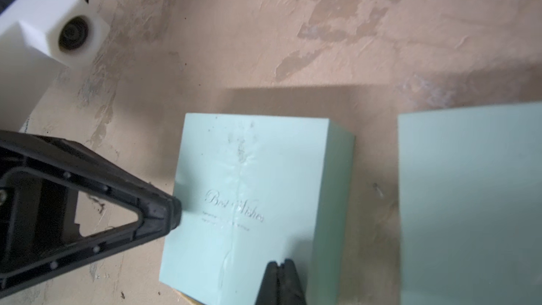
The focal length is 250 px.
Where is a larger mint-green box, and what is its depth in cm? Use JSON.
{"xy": [264, 171], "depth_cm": 12.0}
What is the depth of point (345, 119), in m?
0.135
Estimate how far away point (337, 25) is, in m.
0.146
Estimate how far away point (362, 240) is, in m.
0.121
